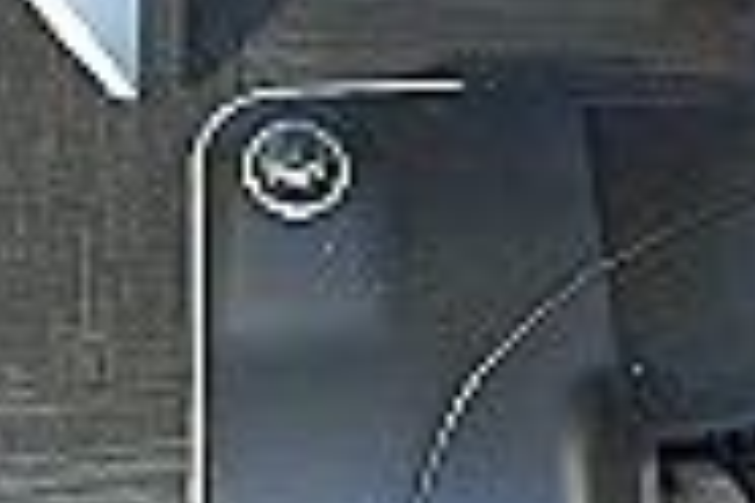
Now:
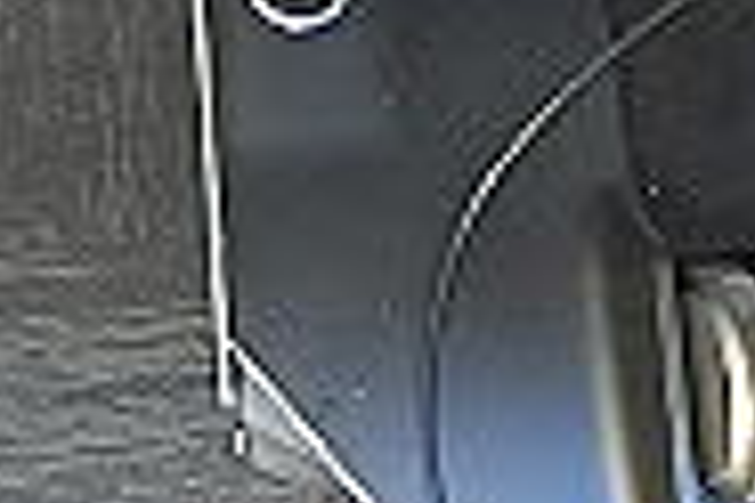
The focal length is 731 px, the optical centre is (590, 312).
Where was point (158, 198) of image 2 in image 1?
[133, 336]
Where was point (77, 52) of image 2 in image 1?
[62, 190]
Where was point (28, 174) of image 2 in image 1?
[1, 310]
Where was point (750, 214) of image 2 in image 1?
[732, 392]
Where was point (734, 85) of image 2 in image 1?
[717, 261]
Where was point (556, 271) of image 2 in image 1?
[540, 460]
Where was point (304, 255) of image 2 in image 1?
[287, 446]
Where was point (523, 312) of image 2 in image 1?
out of view
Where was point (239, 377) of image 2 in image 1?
out of view
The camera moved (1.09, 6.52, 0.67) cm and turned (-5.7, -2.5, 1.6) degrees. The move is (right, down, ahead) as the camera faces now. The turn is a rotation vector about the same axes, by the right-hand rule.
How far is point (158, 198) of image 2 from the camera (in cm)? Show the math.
Same point in image 1: (133, 336)
Lens distortion: small
With the camera's turn undone = (133, 336) rotated by (5.7, 2.5, -1.6) degrees = (176, 276)
Shift in y = 276 - 198 = 78 px
Pixels from centre = 276 - 312 = -36 px
Depth = (focal length × move down - pixels from centre × move ahead) / shift = (731 × 6.52 - (-36) × 0.67) / 78 = (4766.12 - (-24.12)) / 78 = 4790.24 / 78 = 61.4 cm
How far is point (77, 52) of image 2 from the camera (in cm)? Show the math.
Same point in image 1: (62, 190)
Lens distortion: small
With the camera's turn undone = (62, 190) rotated by (5.7, 2.5, -1.6) degrees = (95, 133)
Shift in y = 133 - 52 = 81 px
Pixels from centre = 133 - 312 = -179 px
Depth = (focal length × move down - pixels from centre × move ahead) / shift = (731 × 6.52 - (-179) × 0.67) / 81 = (4766.12 - (-119.93)) / 81 = 4886.05 / 81 = 60.3 cm
